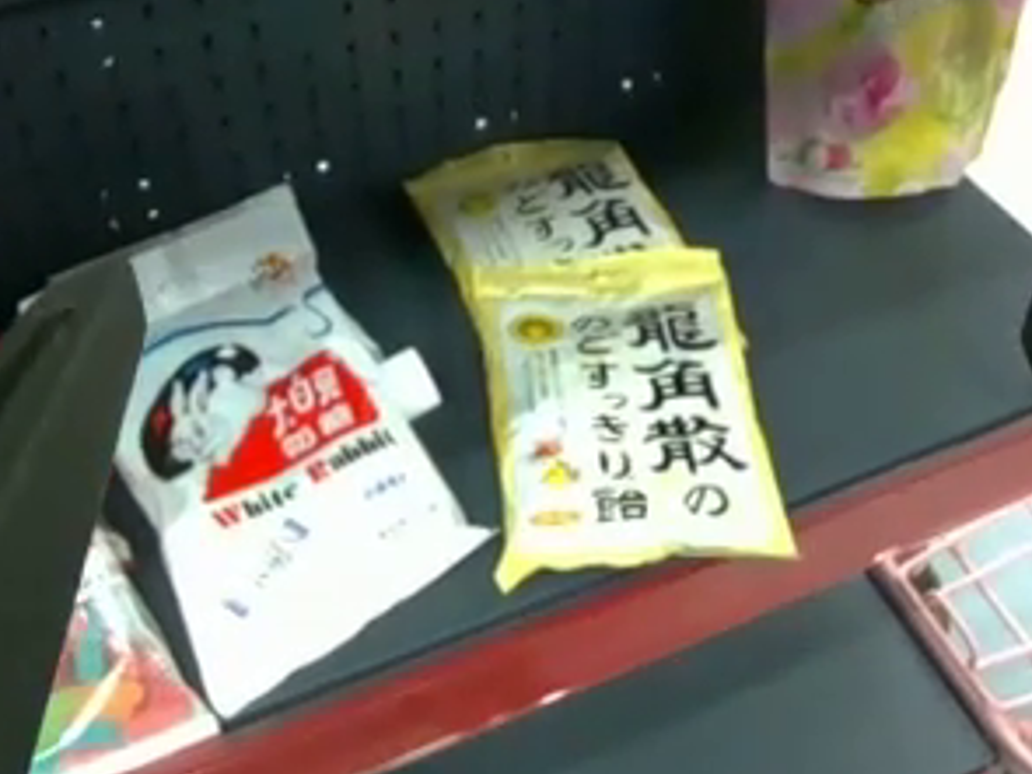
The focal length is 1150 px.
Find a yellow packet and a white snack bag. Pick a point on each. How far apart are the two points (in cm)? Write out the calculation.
Yellow packet: pixel (627, 436), depth ≈ 53.0 cm
White snack bag: pixel (292, 495), depth ≈ 49.5 cm
Gap across the image ≈ 15.0 cm
Depth gap = 53.0 − 49.5 = 3.5 cm
Straight-line distance = √(gap across the image² + depth gap²) = √(15.0² + 3.5²) = 15.4 cm
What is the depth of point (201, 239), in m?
0.557
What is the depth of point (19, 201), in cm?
58.7
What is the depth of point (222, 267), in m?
0.559
